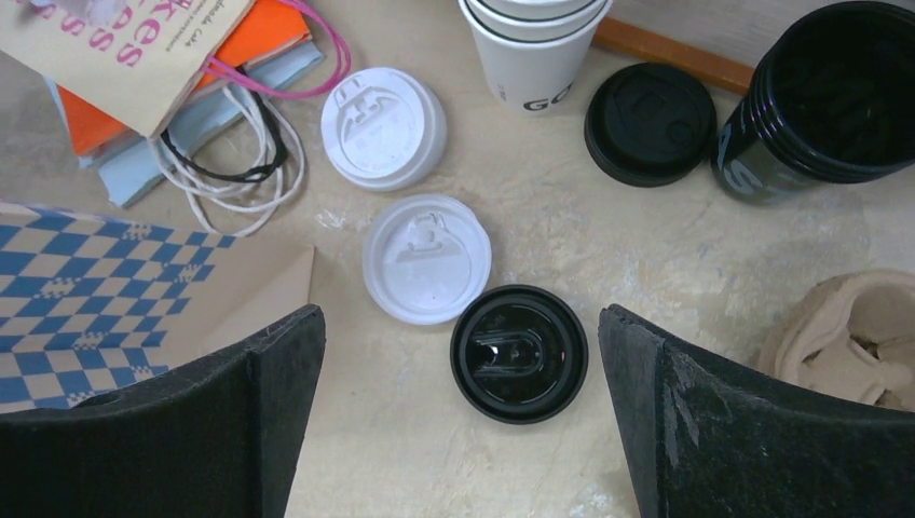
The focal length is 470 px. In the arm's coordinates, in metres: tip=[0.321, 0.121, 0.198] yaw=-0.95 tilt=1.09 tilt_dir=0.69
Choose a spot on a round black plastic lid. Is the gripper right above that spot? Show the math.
Round black plastic lid: at (519, 352)
Spot straight below the gripper: (495, 335)
Offset right in the image: about 0.015 m
Offset up in the image: about -0.010 m
Image right, in the arm's axes = (cos(yaw), sin(yaw)) = (cos(-0.95), sin(-0.95)) = (0.582, -0.813)
Image up, in the arm's axes = (-sin(yaw), cos(yaw)) = (0.813, 0.582)
Move = offset right * image right + offset up * image up = 0.015 * (0.582, -0.813) + (-0.010) * (0.813, 0.582) = (0.001, -0.018) m
Goal = tip + move = (0.321, 0.121) + (0.001, -0.018) = (0.322, 0.103) m
Distance to move = sqrt(0.001^2 + (-0.018)^2) = 0.018 m
Lined up (within 0.02 m)? 0.018 < 0.02, so yes
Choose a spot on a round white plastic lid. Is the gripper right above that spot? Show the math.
Round white plastic lid: at (426, 260)
Spot straight below the gripper: (495, 335)
Offset right in the image: about -0.051 m
Offset up in the image: about 0.056 m
Image right, in the arm's axes = (cos(yaw), sin(yaw)) = (cos(-0.95), sin(-0.95)) = (0.582, -0.813)
Image up, in the arm's axes = (-sin(yaw), cos(yaw)) = (0.813, 0.582)
Move = offset right * image right + offset up * image up = -0.051 * (0.582, -0.813) + 0.056 * (0.813, 0.582) = (0.016, 0.074) m
Goal = tip + move = (0.321, 0.121) + (0.016, 0.074) = (0.337, 0.195) m
Distance to move = sqrt(0.016^2 + 0.074^2) = 0.076 m
Lined up (within 0.02 m)? 0.076 >= 0.02, so no
